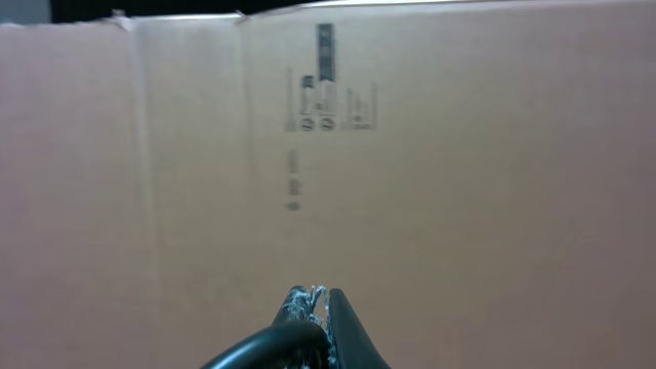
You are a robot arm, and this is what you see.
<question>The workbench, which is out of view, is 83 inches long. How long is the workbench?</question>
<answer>83 inches</answer>
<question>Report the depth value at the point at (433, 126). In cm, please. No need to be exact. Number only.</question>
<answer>40</answer>
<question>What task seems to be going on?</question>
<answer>The gripper is pointed at a cardboard surface, but the exact task isn't clear.</answer>
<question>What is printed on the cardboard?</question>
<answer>There are small, dark, blurry printed marks and symbols near the top middle.</answer>
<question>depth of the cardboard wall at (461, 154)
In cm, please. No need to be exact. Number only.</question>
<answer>40</answer>
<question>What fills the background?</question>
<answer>A plain brown cardboard surface</answer>
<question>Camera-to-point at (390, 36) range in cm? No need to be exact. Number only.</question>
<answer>39</answer>
